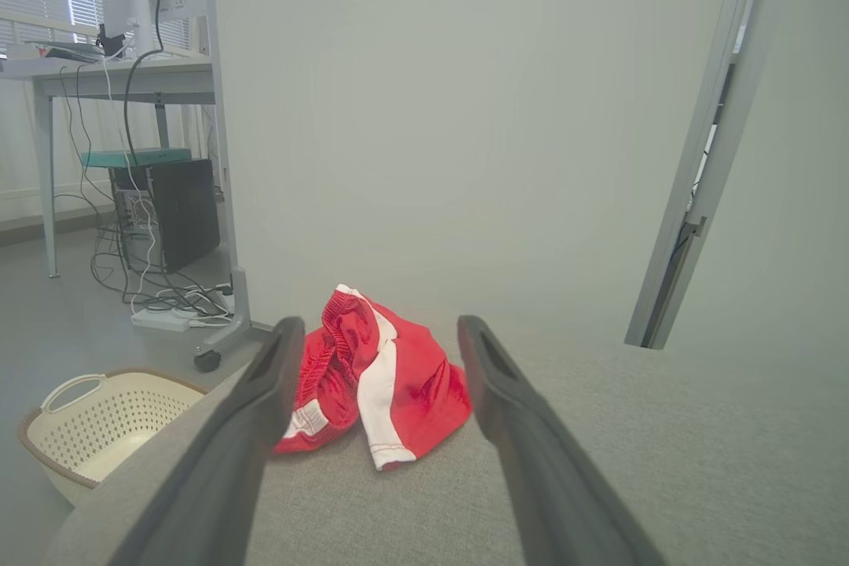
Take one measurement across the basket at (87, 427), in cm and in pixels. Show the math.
Physical span: about 24.7 cm
Edge pixels: (42, 466), (153, 371)
Span in pixels = sqrt((153 - 42)^2 + (466 - 371)^2) = 146 px
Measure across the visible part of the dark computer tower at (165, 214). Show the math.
Physical span: about 45.2 cm
Edge pixels: (160, 164), (172, 272)
Span in pixels = sqrt((172 - 160)^2 + (272 - 164)^2) = 109 px
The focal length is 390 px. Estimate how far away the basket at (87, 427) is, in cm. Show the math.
Distance from the camera = focal length * physical span / span in pixels = 390 * 24.7 / 146 = 66.0 cm
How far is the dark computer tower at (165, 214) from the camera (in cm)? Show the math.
Distance from the camera = focal length * physical span / span in pixels = 390 * 45.2 / 109 = 161.7 cm
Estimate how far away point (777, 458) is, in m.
0.289
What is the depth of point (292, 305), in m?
1.047
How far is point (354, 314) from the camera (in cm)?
36.7
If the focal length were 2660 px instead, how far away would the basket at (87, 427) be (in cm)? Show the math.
Distance from the camera = focal length * physical span / span in pixels = 2660 * 24.7 / 146 = 450.0 cm
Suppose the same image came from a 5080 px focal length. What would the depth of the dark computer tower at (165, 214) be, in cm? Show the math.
Distance from the camera = focal length * physical span / span in pixels = 5080 * 45.2 / 109 = 2106.6 cm
